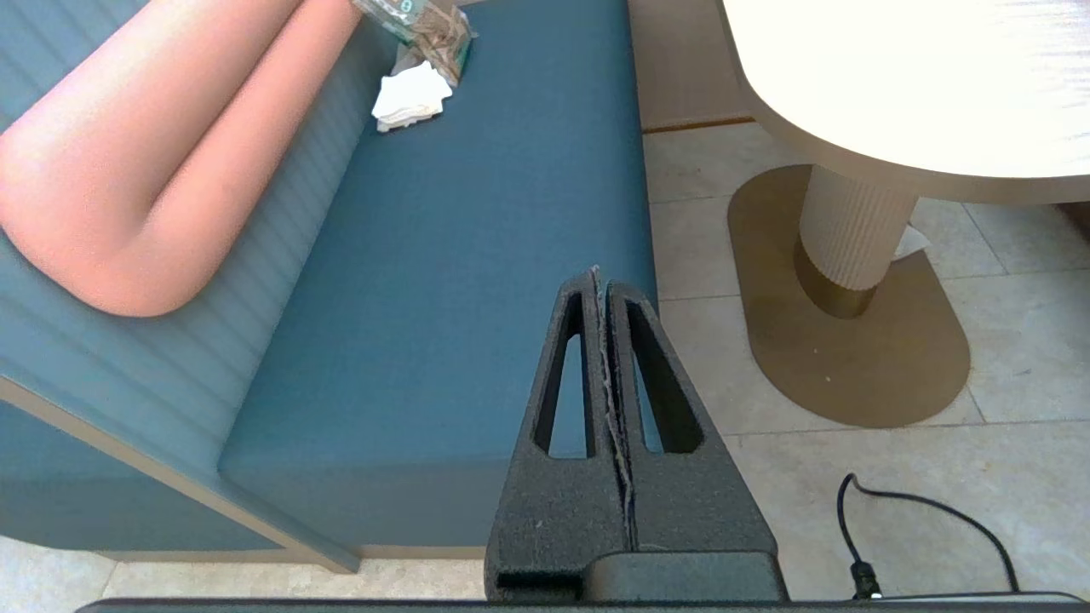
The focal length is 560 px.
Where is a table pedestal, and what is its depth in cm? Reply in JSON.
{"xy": [857, 335], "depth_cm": 104.3}
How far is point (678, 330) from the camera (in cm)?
112.9
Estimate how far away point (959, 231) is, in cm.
114.4
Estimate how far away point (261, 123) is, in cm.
74.2
